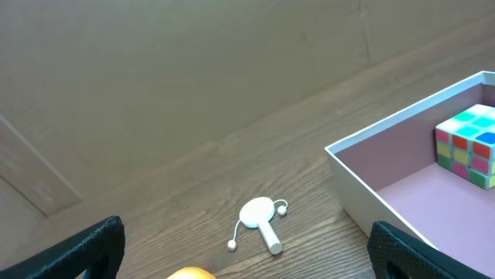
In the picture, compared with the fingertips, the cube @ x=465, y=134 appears higher.
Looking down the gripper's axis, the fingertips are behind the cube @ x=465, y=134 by 15.4 cm.
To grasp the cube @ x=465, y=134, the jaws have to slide right.
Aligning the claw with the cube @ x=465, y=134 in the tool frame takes 21.5 cm to the right and 3.1 cm down.
